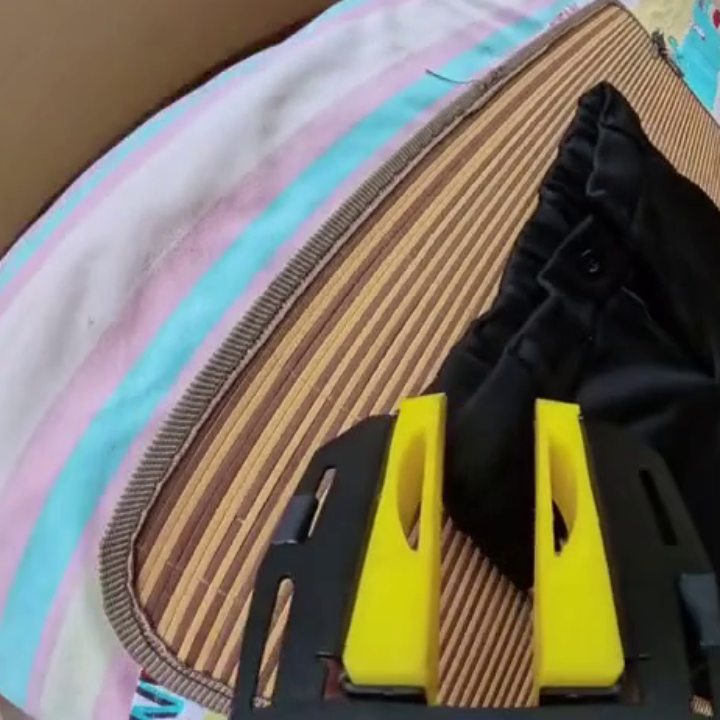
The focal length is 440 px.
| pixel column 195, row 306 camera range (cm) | 20.4 |
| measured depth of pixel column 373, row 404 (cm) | 22.3 |
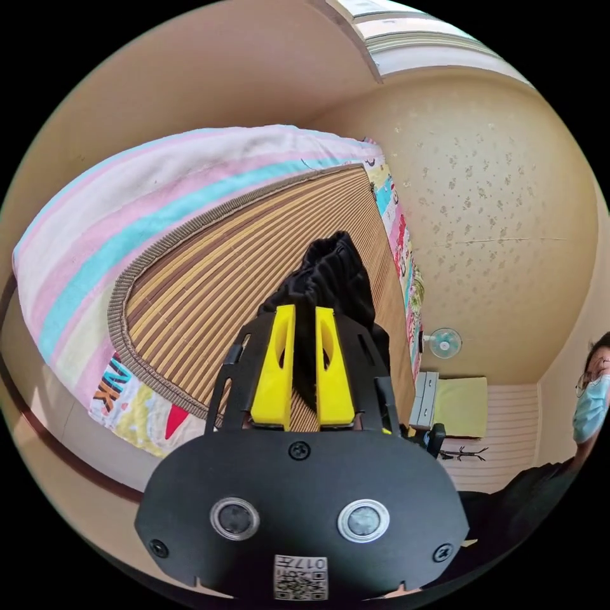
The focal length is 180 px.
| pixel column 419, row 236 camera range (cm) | 130.6 |
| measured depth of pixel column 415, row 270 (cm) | 145.2 |
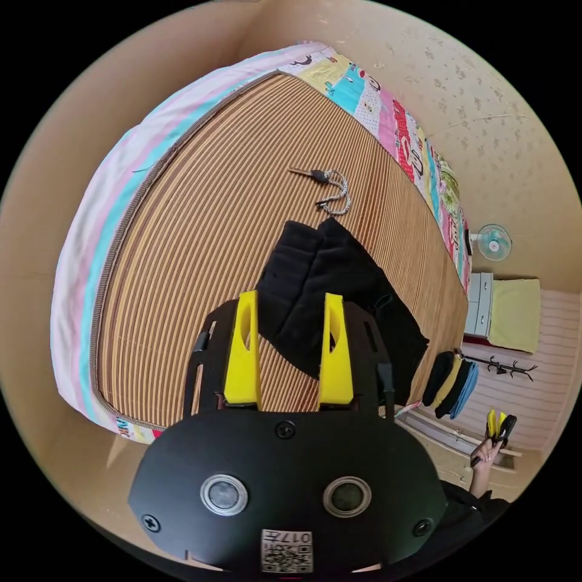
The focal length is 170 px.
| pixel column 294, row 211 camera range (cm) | 26.8 |
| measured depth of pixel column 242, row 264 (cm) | 23.6 |
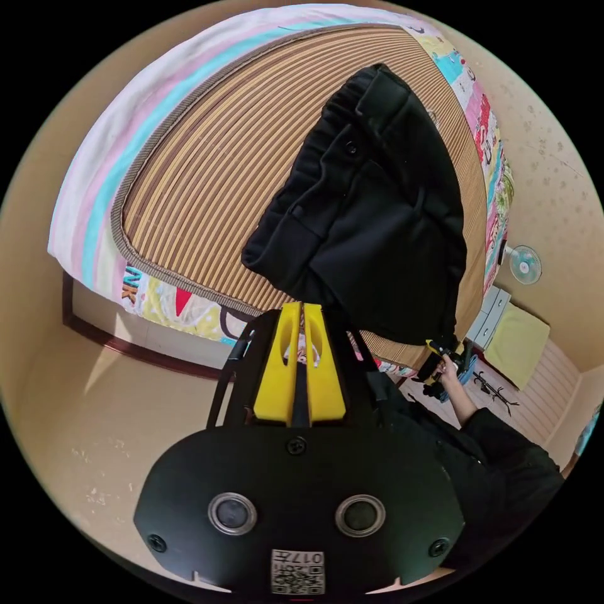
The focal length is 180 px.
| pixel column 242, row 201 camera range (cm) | 17.3 |
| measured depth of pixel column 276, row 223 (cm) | 19.2 |
